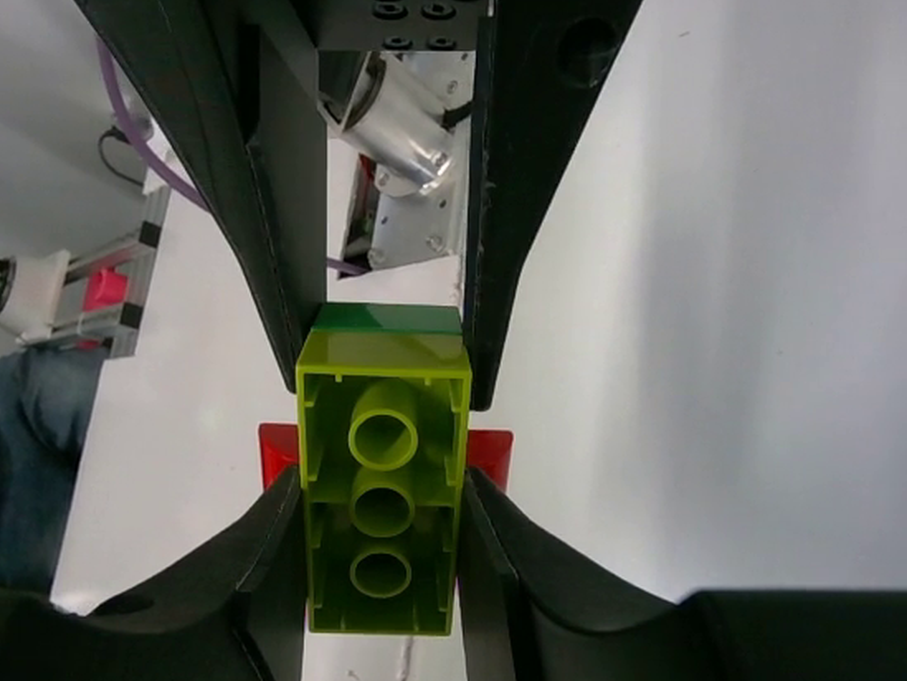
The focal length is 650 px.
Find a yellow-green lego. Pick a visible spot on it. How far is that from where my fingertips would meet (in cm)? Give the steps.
Where the fingertips would meet: at (383, 484), depth ≈ 14.9 cm
Yellow-green lego: at (380, 372), depth ≈ 11.7 cm
Ahead = object depth - fingertip depth = 11.7 - 14.9 = -3.2 cm
Right of the fingertips ≈ 0.0 cm
Down from the fingertips ≈ -2.5 cm
Total distance = √(ahead² + right² + down²) = √((-3.2)² + 0.0² + (-2.5)²) = 4.1 cm
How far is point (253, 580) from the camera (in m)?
0.084
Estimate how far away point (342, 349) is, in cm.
12.4
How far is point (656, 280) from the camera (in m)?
0.345
